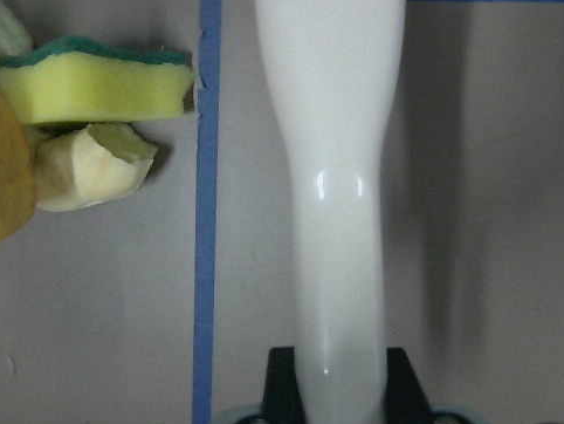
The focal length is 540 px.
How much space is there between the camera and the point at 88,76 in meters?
0.209

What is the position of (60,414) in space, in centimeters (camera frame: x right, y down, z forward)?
(-11.7, 10.7, 29.5)

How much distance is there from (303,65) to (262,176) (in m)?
0.125

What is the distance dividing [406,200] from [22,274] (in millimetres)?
195

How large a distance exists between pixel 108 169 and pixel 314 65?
0.438 ft

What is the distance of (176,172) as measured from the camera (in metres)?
0.258

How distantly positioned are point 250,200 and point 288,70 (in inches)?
5.04

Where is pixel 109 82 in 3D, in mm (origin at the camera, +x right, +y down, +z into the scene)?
(-68, -51, 214)

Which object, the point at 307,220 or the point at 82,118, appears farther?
the point at 82,118

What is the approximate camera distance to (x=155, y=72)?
227mm

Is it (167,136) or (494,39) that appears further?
(167,136)

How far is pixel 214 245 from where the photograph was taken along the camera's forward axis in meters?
0.262

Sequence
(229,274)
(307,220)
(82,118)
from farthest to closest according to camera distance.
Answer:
(229,274)
(82,118)
(307,220)

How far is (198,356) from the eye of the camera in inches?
10.85

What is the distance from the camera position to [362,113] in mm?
130

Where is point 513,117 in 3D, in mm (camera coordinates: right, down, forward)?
(99, -40, 229)

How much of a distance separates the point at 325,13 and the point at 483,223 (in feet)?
0.486

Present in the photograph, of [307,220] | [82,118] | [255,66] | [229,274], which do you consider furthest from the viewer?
[229,274]

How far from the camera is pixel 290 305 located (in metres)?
0.262

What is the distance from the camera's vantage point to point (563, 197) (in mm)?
233

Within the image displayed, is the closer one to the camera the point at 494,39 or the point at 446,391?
the point at 494,39

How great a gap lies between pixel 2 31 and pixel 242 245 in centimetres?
14.3

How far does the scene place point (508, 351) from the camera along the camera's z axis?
0.823 ft
